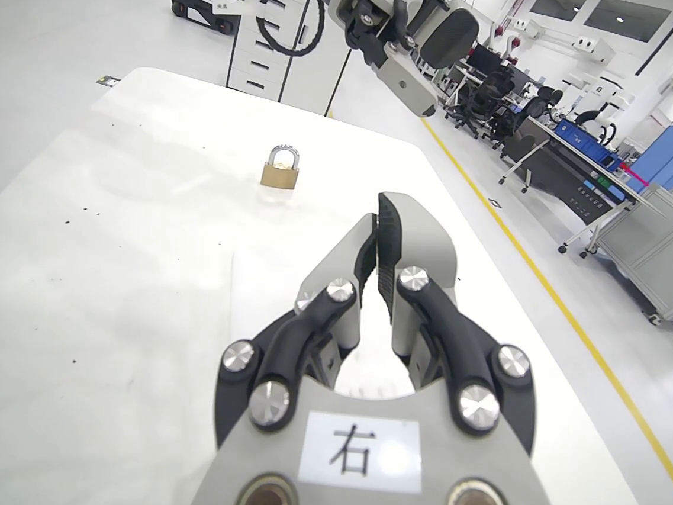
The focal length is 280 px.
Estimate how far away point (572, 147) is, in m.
2.535
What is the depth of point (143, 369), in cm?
18.2
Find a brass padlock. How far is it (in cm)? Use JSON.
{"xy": [277, 174], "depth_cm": 37.7}
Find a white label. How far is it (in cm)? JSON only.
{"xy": [345, 450], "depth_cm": 5.0}
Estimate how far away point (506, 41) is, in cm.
565.3
